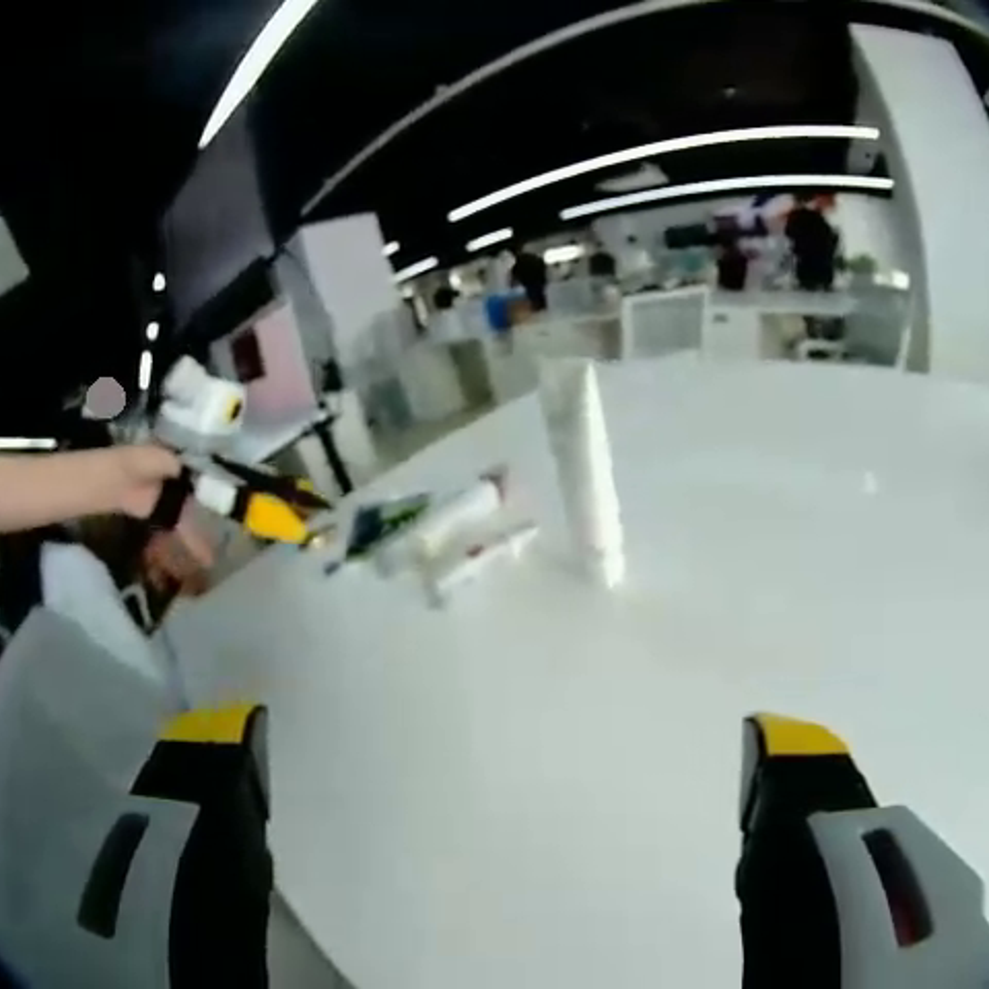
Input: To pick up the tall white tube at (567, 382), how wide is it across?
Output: 3.9 cm
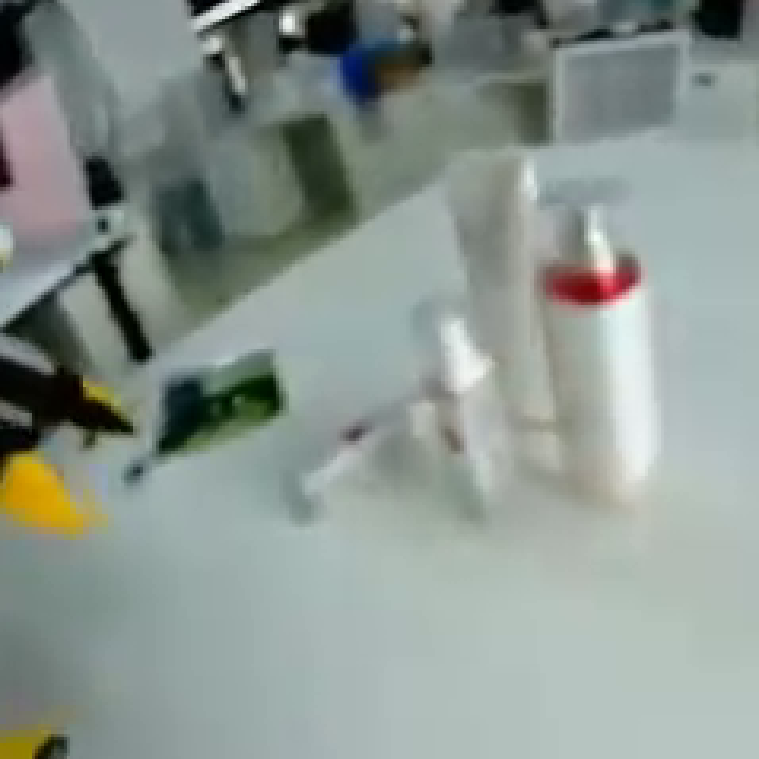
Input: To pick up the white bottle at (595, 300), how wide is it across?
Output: 5.0 cm
